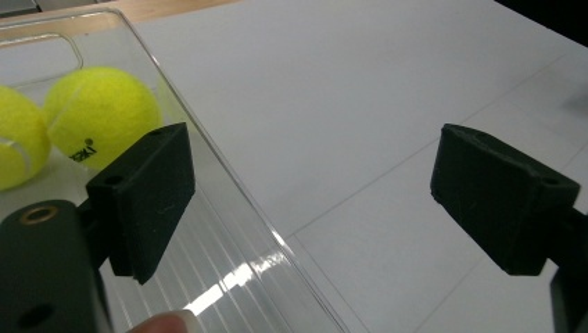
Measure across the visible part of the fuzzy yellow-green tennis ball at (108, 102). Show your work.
True span: about 6.1 cm
Endpoints: (53, 144), (139, 80)
Apparent span = sqrt((139 - 53)^2 + (144 - 80)^2) = 107 px
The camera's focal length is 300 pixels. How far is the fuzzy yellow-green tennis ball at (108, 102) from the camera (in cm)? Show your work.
Depth = focal length * true span / apparent span = 300 * 6.1 / 107 = 17.1 cm
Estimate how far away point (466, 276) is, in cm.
20.7
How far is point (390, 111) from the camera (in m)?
0.300
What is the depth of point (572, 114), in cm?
34.5
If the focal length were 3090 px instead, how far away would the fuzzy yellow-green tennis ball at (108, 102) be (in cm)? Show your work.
Depth = focal length * true span / apparent span = 3090 * 6.1 / 107 = 176.2 cm
